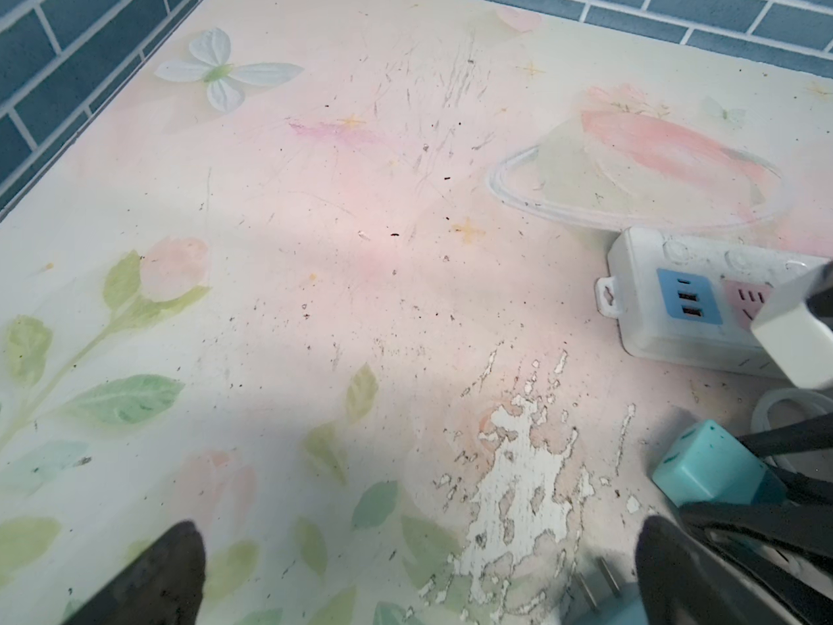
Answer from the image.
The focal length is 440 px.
Q: Relative to where the hand is now, is the white power strip located at <685, 290> left or right? Reply in plain English.
A: I'd say right.
Q: I need the approach-axis distance from the fingertips to the white power strip located at <685, 290>. Reply in plain English.
A: 7 inches in the pointing direction.
